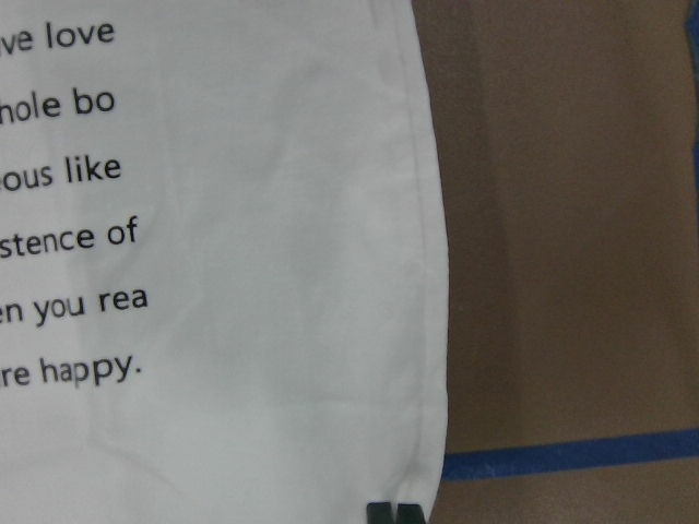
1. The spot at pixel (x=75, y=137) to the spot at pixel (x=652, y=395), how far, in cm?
Around 22 cm.
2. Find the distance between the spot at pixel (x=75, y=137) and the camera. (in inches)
Somewhere near 7 in.
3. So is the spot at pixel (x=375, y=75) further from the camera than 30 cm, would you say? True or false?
false
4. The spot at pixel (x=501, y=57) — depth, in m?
Approximately 0.17 m.
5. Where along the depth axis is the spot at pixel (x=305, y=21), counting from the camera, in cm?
17 cm from the camera.
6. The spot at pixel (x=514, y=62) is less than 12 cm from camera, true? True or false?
false
